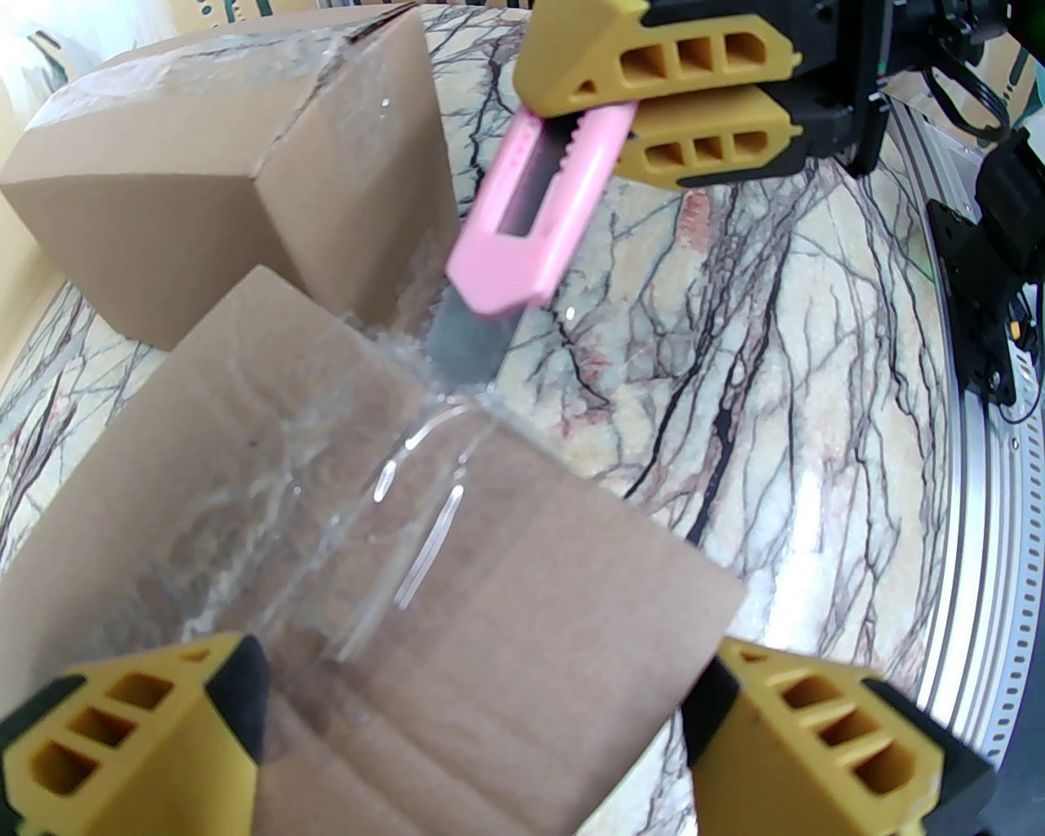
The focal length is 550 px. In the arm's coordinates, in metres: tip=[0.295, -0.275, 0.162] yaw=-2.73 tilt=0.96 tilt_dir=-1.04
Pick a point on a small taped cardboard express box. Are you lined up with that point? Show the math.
Small taped cardboard express box: pixel (368, 530)
Spot straight below the gripper: (445, 652)
Error right in the image ~ -0.013 m
Error up in the image ~ 0.023 m
Image right, in the arm's axes = (cos(yaw), sin(yaw)) = (cos(-2.73), sin(-2.73)) = (-0.916, -0.400)
Image up, in the arm's axes = (-sin(yaw), cos(yaw)) = (0.400, -0.916)
Move = error right * image right + error up * image up = -0.013 * (-0.916, -0.400) + 0.023 * (0.400, -0.916) = (0.021, -0.016) m
New position = tip + move = (0.295, -0.275) + (0.021, -0.016) = (0.316, -0.291) m
Length of the move = sqrt(0.021**2 + (-0.016)**2) = 0.026 m
Lined up (within 0.02 m)? 0.026 >= 0.02, so no
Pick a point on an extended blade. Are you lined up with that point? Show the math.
Extended blade: pixel (469, 344)
Spot straight below the gripper: (445, 652)
Error right in the image ~ 0.007 m
Error up in the image ~ 0.059 m
Image right, in the arm's axes = (cos(yaw), sin(yaw)) = (cos(-2.73), sin(-2.73)) = (-0.916, -0.400)
Image up, in the arm's axes = (-sin(yaw), cos(yaw)) = (0.400, -0.916)
Move = error right * image right + error up * image up = 0.007 * (-0.916, -0.400) + 0.059 * (0.400, -0.916) = (0.017, -0.057) m
New position = tip + move = (0.295, -0.275) + (0.017, -0.057) = (0.312, -0.332) m
Length of the move = sqrt(0.017**2 + (-0.057)**2) = 0.059 m
Lined up (within 0.02 m)? 0.059 >= 0.02, so no
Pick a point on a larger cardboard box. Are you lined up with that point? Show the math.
Larger cardboard box: pixel (204, 162)
Spot straight below the gripper: (445, 652)
Error right in the image ~ -0.076 m
Error up in the image ~ 0.136 m
Image right, in the arm's axes = (cos(yaw), sin(yaw)) = (cos(-2.73), sin(-2.73)) = (-0.916, -0.400)
Image up, in the arm's axes = (-sin(yaw), cos(yaw)) = (0.400, -0.916)
Move = error right * image right + error up * image up = -0.076 * (-0.916, -0.400) + 0.136 * (0.400, -0.916) = (0.124, -0.094) m
New position = tip + move = (0.295, -0.275) + (0.124, -0.094) = (0.419, -0.369) m
Length of the move = sqrt(0.124**2 + (-0.094)**2) = 0.156 m
Lined up (within 0.02 m)? 0.156 >= 0.02, so no
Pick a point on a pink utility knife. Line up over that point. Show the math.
Pink utility knife: pixel (531, 220)
Spot straight below the gripper: (445, 652)
Error right in the image ~ 0.022 m
Error up in the image ~ 0.084 m
Image right, in the arm's axes = (cos(yaw), sin(yaw)) = (cos(-2.73), sin(-2.73)) = (-0.916, -0.400)
Image up, in the arm's axes = (-sin(yaw), cos(yaw)) = (0.400, -0.916)
Move = error right * image right + error up * image up = 0.022 * (-0.916, -0.400) + 0.084 * (0.400, -0.916) = (0.013, -0.086) m
New position = tip + move = (0.295, -0.275) + (0.013, -0.086) = (0.308, -0.361) m
Length of the move = sqrt(0.013**2 + (-0.086)**2) = 0.087 m
Lined up already (within 0.02 m)? 0.087 >= 0.02, so no
